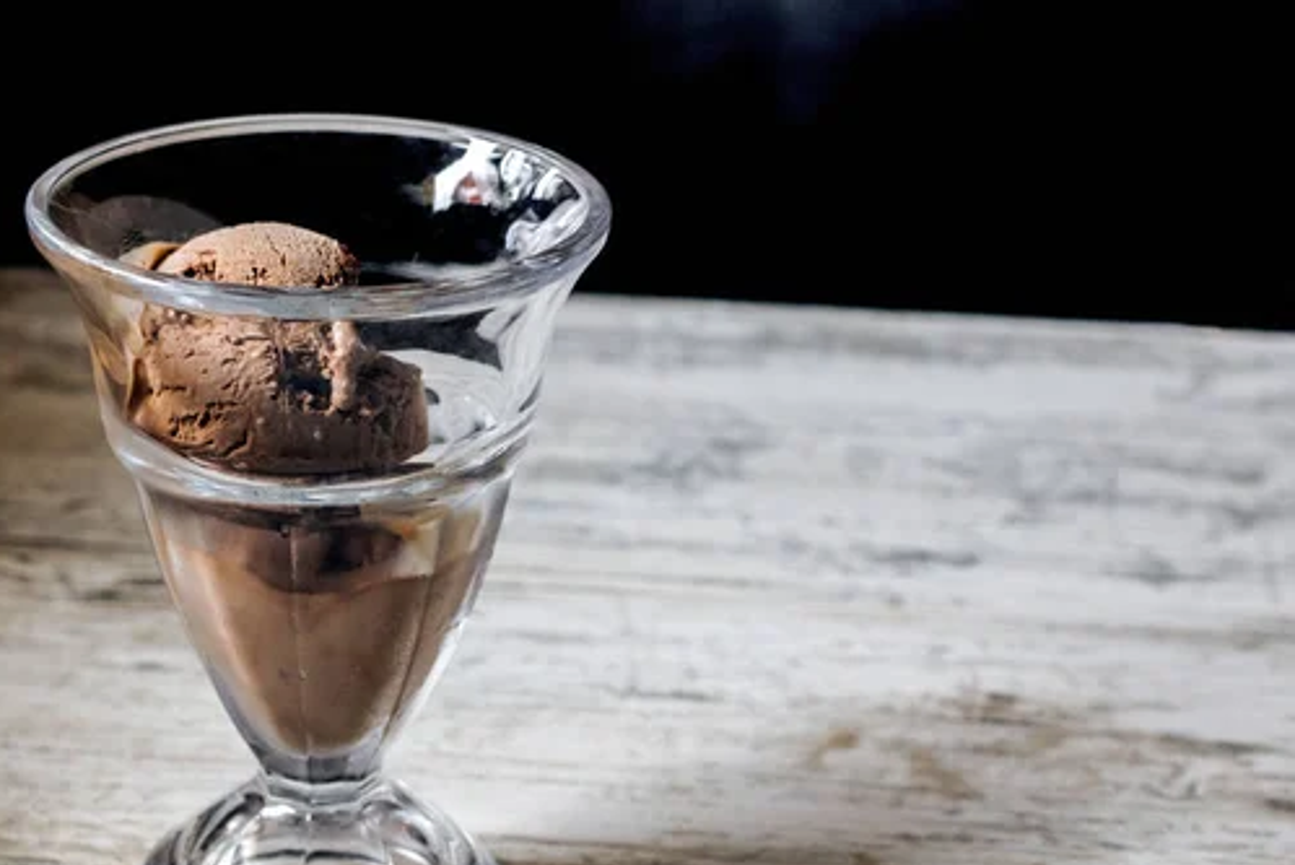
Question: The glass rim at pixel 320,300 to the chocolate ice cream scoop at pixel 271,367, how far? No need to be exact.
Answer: about 0.02 metres

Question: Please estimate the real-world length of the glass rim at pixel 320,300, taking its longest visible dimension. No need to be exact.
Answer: about 0.10 metres

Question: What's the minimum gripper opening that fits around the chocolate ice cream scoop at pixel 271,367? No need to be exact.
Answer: about 0.04 metres

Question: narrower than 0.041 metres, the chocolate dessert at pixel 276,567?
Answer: no

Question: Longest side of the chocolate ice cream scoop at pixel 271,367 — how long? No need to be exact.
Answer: about 0.06 metres

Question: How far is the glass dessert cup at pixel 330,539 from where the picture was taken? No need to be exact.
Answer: about 0.53 metres

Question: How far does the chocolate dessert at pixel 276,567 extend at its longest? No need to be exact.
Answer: about 0.09 metres

